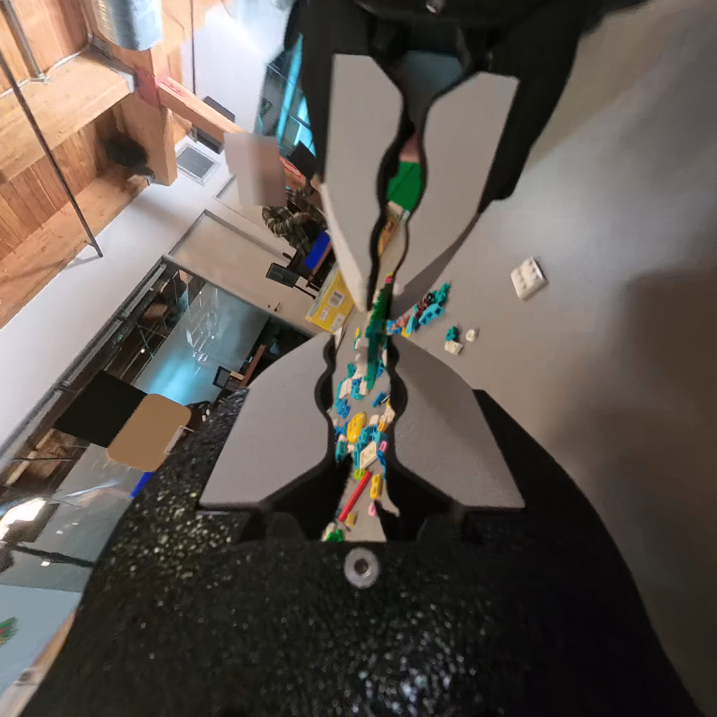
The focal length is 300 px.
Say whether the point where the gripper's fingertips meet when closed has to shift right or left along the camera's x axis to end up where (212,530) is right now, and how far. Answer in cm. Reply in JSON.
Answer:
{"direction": "left", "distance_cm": 2.8}

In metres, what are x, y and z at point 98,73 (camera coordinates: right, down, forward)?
(-2.384, -2.613, 2.754)

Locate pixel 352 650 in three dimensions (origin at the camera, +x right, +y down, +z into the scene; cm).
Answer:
(-0.1, 4.0, 4.1)

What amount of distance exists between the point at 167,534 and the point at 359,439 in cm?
22.4

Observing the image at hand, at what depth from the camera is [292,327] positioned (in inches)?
172.43

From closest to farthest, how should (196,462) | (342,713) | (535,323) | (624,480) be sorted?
1. (342,713)
2. (196,462)
3. (624,480)
4. (535,323)

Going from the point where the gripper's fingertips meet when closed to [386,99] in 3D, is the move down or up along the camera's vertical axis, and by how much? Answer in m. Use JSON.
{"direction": "up", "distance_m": 0.083}

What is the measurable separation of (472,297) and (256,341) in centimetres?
422.0

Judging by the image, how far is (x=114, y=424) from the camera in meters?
1.388

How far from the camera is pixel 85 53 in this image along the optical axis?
2.748 m

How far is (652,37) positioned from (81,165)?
4.966m

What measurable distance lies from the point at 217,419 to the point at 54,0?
435.1 cm

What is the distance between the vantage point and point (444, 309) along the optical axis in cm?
26.4

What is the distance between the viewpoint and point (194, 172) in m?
4.328

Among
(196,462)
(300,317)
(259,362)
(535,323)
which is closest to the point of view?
(196,462)

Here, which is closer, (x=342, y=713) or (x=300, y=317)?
(x=342, y=713)

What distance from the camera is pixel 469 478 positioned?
68mm

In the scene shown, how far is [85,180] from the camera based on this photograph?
3.511m

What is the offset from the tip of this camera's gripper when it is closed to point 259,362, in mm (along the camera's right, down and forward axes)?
(-595, 31, 1662)

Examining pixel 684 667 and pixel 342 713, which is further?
pixel 684 667

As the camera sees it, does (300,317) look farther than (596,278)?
Yes

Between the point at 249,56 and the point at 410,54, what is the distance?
5337 millimetres

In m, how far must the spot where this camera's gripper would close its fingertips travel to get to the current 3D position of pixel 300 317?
4.513

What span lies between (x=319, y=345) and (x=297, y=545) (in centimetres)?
7.4

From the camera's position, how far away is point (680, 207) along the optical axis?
4.91 inches

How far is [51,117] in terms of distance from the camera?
8.170 feet

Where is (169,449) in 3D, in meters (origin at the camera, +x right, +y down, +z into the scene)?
(-0.943, 0.454, 1.503)
